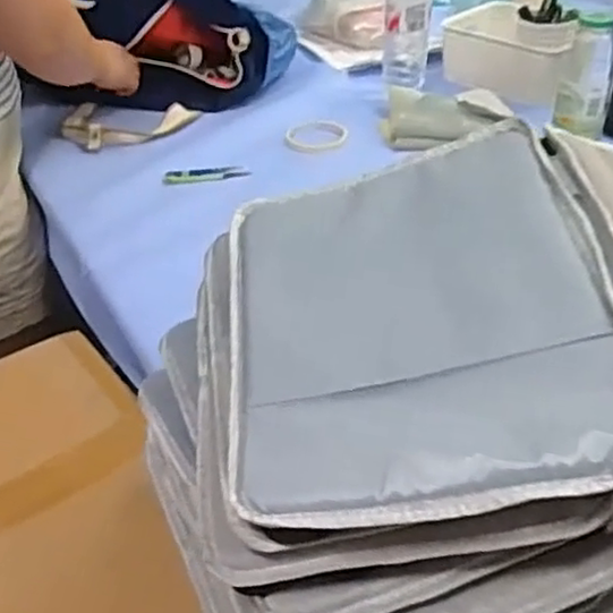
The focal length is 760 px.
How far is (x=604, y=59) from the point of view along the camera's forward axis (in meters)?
1.080

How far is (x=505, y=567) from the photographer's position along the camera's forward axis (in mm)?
423

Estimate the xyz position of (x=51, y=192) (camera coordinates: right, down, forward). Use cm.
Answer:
(-36.0, -16.0, 104.6)

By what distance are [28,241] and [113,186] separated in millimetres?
158

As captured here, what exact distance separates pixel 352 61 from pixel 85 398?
0.867 meters

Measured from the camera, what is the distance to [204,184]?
1.070 metres

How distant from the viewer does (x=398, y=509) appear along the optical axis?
37.3 cm

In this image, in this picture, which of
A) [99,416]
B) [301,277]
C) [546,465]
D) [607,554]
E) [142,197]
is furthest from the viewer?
[142,197]

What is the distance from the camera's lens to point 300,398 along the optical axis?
433 millimetres

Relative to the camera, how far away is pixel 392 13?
120.4 cm

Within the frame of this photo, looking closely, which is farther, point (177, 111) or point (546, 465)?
point (177, 111)

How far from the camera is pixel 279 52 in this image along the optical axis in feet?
4.230

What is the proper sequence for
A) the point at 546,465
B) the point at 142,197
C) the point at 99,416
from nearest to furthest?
the point at 546,465
the point at 99,416
the point at 142,197

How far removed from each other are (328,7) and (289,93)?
28.4cm

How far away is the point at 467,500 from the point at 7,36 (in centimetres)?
85.3

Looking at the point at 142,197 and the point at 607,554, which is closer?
the point at 607,554

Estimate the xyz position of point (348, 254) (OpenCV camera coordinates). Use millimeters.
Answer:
(24, -33, 505)

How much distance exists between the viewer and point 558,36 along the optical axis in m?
1.184

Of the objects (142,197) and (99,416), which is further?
(142,197)

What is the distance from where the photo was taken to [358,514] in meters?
0.374

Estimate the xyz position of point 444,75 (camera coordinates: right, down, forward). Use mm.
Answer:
(220, -380, 1341)

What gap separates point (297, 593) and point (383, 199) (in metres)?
0.267

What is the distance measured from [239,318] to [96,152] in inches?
29.99
